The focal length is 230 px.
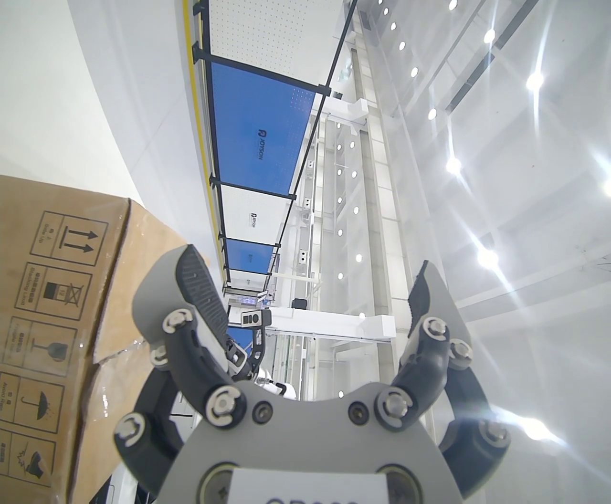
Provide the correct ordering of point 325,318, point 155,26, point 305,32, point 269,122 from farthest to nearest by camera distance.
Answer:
point 325,318, point 269,122, point 305,32, point 155,26

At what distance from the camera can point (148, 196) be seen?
1.509m

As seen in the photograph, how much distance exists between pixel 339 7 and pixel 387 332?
6925 mm

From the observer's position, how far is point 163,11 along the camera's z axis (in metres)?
1.229

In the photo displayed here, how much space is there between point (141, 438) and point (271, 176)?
3133 millimetres

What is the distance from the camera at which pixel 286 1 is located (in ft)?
4.945

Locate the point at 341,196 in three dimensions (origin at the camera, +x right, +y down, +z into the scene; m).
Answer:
(1.326, -2.437, 9.999)

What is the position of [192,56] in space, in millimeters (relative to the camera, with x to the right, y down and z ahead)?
(-979, -1603, 1768)

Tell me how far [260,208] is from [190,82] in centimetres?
182.8

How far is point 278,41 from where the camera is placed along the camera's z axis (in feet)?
5.707

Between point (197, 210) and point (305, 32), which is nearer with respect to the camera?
point (305, 32)

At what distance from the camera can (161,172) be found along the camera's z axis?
5.426ft

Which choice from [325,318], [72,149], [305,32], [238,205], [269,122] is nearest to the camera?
[72,149]

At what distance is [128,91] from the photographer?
113.3 cm

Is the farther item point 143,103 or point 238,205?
point 238,205

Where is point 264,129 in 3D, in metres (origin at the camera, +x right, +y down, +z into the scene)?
(-0.500, -1.314, 2.405)

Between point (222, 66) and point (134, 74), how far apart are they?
1.014 m

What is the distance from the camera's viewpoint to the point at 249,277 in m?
5.770

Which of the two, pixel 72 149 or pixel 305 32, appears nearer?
pixel 72 149

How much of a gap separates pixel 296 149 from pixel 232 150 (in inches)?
29.84

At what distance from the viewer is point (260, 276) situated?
5722 mm

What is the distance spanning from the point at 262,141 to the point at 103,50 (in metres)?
1.722

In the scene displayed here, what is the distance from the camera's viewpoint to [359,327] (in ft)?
22.789
